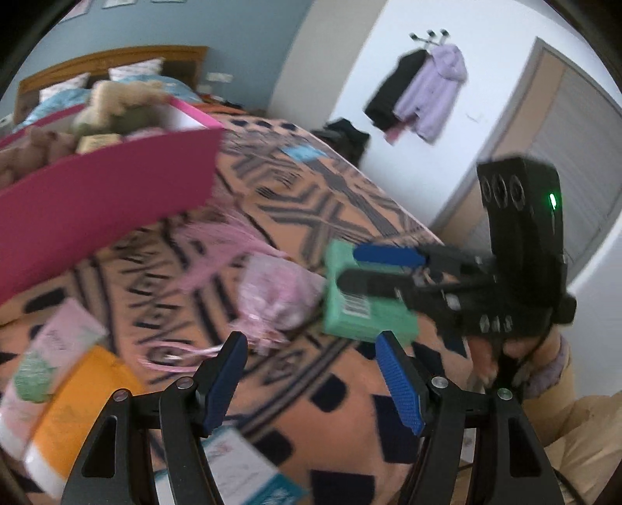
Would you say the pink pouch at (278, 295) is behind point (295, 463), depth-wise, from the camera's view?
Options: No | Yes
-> Yes
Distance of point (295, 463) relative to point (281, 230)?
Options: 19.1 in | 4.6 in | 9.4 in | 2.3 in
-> 9.4 in
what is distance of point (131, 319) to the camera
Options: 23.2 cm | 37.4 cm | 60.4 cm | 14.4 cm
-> 14.4 cm
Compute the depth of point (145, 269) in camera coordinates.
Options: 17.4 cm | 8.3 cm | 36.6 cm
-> 17.4 cm
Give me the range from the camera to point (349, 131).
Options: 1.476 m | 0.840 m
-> 1.476 m
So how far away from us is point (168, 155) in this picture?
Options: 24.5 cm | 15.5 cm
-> 15.5 cm
